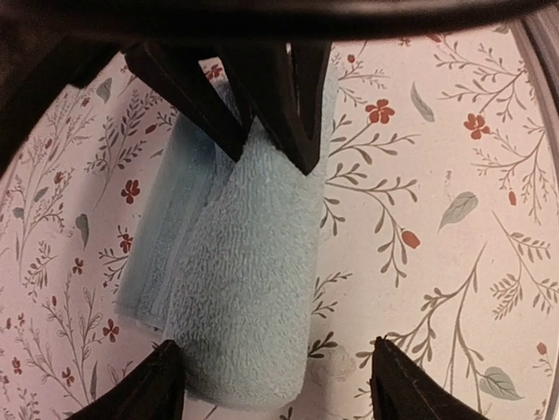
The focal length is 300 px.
Query: How far from point (242, 176) is point (438, 346)? [centimeters] A rough figure will do. Tell me briefly.
Result: Straight-line distance, point (438, 346) to point (242, 176): 12 cm.
Query: Give the depth of point (438, 346) relative to the camera. [centimeters] A rough figure will do. Use a full sentence.
Result: The distance between the lens and point (438, 346) is 12 cm.
Query: Depth reading at the roll at (254, 289)? [centimeters] A rough figure will do. Use a full sentence.
Result: Seen from the camera, the roll at (254, 289) lies at a depth of 10 cm.
Query: What's the depth of point (242, 176) in this frame? [centimeters] A rough figure will do. Use a full sentence.
Result: Seen from the camera, point (242, 176) lies at a depth of 11 cm.
Query: Under 22 cm from the camera, point (510, 276)?
Result: Yes
